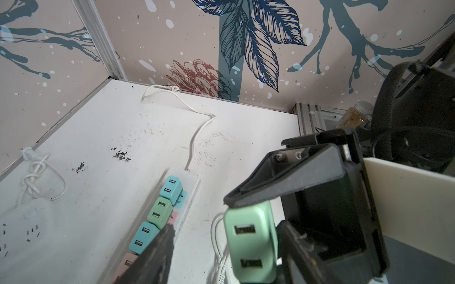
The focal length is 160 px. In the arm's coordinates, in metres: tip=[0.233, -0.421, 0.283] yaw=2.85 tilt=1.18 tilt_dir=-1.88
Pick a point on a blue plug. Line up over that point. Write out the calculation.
Blue plug: pixel (171, 190)
Spot straight below the gripper: (225, 231)
Error right in the image ≈ -0.092 m
Error up in the image ≈ 0.105 m
Image right, in the arm's axes = (cos(yaw), sin(yaw)) = (cos(2.85), sin(2.85)) = (-0.958, 0.287)
Image up, in the arm's axes = (-sin(yaw), cos(yaw)) = (-0.287, -0.958)
Move = error right × image right + error up × image up = -0.092 × (-0.958, 0.287) + 0.105 × (-0.287, -0.958) = (0.058, -0.127) m
New position = tip + move = (0.233, -0.421) + (0.058, -0.127) = (0.291, -0.548) m
Length of the move = √(0.058² + (-0.127)²) = 0.140 m
Lined up before moving (within 0.02 m)? 0.140 ≥ 0.02, so no
